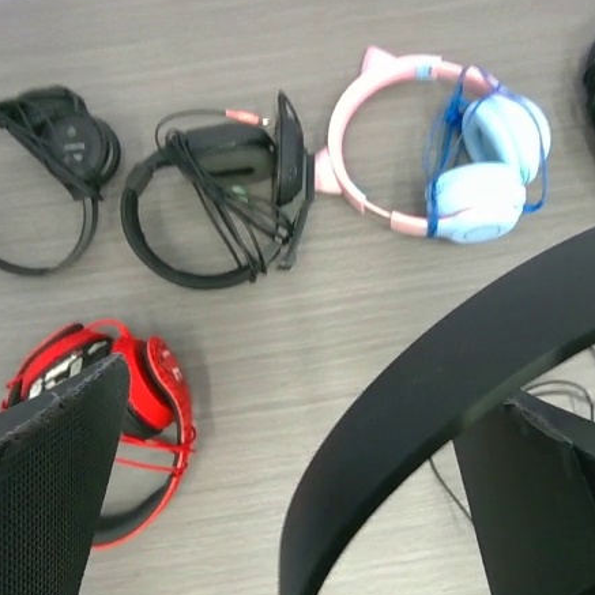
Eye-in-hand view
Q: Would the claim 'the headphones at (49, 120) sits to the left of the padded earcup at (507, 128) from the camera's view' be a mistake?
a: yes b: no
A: b
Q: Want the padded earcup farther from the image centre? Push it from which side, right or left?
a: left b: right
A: a
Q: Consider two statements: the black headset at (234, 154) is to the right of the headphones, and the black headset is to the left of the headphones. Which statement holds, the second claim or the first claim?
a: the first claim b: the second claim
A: a
